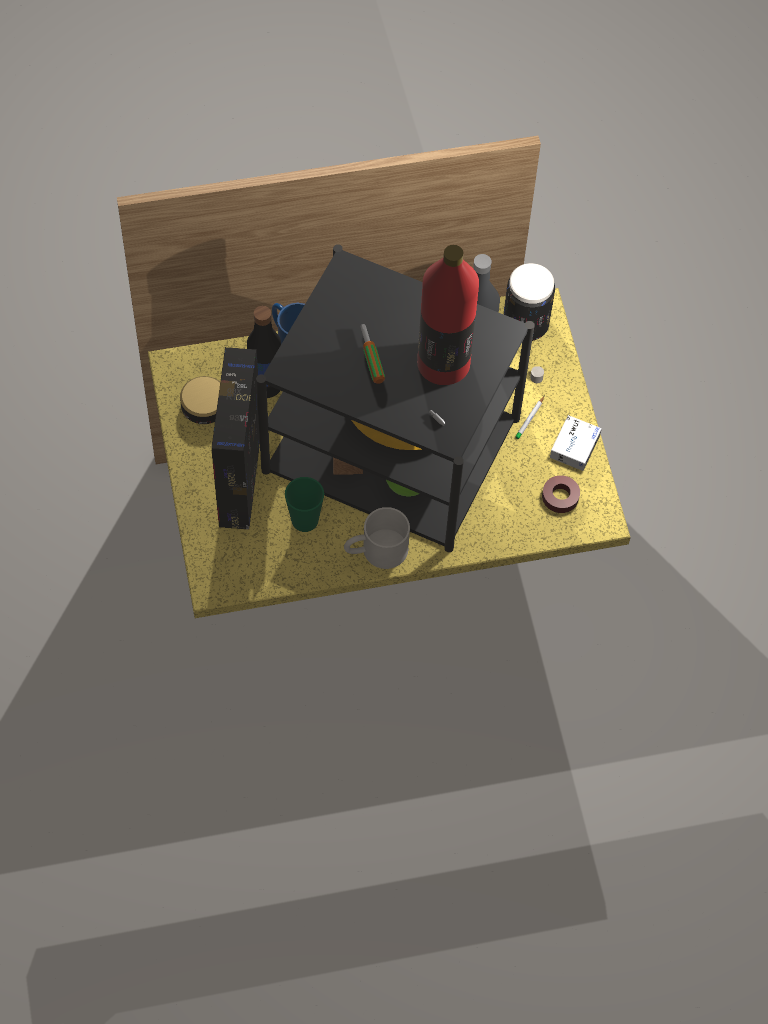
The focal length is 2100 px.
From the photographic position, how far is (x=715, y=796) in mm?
4324

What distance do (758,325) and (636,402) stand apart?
0.365m

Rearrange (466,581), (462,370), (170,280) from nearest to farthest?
(462,370), (170,280), (466,581)

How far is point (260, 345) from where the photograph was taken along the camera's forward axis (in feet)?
12.009

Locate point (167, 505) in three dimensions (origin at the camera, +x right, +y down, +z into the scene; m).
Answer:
(-0.475, -0.014, 4.617)

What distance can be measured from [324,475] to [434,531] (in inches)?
8.73

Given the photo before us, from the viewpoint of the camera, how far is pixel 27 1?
5.293 meters

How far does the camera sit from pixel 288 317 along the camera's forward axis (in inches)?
149.34

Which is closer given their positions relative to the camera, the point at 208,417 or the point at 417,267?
the point at 208,417

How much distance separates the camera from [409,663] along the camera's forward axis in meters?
4.450

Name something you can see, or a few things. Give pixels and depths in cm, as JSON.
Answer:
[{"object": "box", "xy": [575, 443], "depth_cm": 373.6}]

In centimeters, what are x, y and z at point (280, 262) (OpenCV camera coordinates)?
(-20.1, -48.5, 408.7)

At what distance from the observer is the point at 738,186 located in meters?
5.070

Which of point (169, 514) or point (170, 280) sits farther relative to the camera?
point (169, 514)

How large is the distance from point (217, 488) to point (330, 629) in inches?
39.16

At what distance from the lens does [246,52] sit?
17.164 feet

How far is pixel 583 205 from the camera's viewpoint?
5032 millimetres

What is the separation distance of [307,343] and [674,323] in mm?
1607
